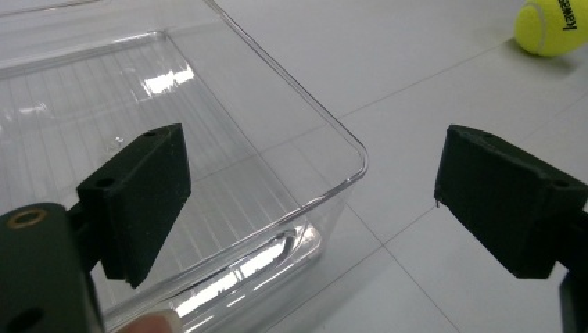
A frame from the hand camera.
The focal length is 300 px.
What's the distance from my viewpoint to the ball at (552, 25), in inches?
10.9 in
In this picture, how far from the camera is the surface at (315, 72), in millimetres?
259 mm
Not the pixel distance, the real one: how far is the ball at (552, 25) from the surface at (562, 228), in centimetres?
31.4 cm
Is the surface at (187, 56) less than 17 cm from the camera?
Nope
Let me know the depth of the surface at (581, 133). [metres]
0.244 m
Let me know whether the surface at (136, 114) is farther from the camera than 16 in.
Nope
